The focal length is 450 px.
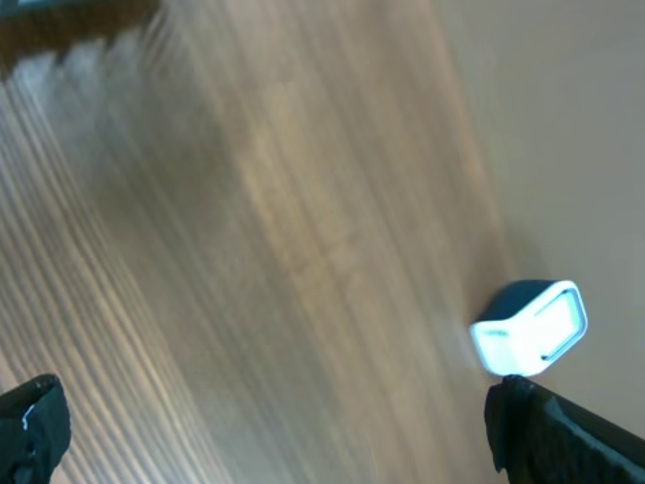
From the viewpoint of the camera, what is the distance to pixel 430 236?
1.795ft

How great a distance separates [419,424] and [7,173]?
1.524ft

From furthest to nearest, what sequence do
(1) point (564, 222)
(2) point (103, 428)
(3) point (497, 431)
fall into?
(1) point (564, 222)
(2) point (103, 428)
(3) point (497, 431)

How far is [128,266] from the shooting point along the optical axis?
0.997 ft

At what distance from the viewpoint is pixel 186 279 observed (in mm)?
333

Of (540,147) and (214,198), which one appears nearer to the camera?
(214,198)

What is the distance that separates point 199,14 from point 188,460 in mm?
352

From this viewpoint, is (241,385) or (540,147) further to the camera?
(540,147)

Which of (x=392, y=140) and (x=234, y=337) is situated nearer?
(x=234, y=337)

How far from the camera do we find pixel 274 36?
0.408 m

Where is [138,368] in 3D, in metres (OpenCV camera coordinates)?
(-0.130, 0.089, 0.304)

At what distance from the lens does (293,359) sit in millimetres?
396

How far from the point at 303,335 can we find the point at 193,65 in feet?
0.818

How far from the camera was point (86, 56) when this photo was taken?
0.294m

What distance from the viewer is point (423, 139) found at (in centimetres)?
55.1

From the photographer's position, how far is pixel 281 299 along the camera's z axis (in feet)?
1.284

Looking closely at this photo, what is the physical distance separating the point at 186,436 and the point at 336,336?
16.7 cm

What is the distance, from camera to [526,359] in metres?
0.565

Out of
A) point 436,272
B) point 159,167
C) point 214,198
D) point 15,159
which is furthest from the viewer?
point 436,272

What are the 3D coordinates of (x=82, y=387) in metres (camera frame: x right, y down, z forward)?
(-0.158, 0.096, 0.278)

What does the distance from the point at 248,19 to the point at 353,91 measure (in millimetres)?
135

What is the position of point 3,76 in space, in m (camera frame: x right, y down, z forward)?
(-0.200, -0.104, 0.259)

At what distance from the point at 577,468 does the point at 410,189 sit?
1.526ft
